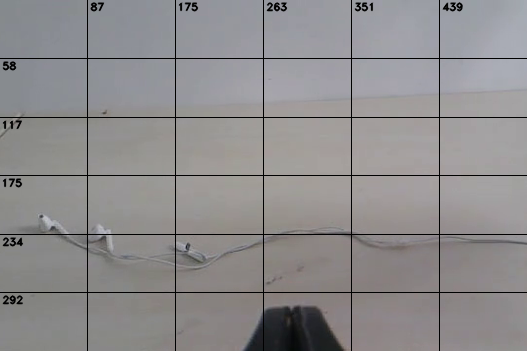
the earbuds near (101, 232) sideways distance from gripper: Left 17.5 cm.
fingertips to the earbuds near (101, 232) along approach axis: 31.7 cm.
